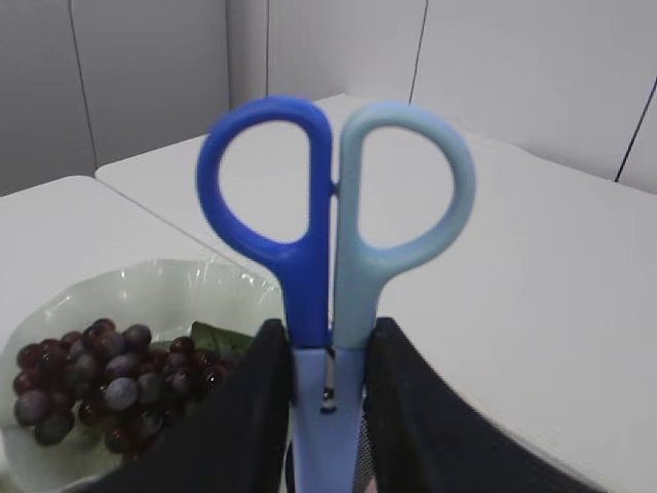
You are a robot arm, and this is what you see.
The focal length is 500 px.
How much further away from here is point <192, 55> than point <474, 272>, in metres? 0.641 m.
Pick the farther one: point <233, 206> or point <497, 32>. Point <497, 32>.
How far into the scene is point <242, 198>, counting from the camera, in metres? 0.683 m.
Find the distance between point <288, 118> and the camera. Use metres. 0.091 m.
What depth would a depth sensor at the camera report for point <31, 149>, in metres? 0.994 m.
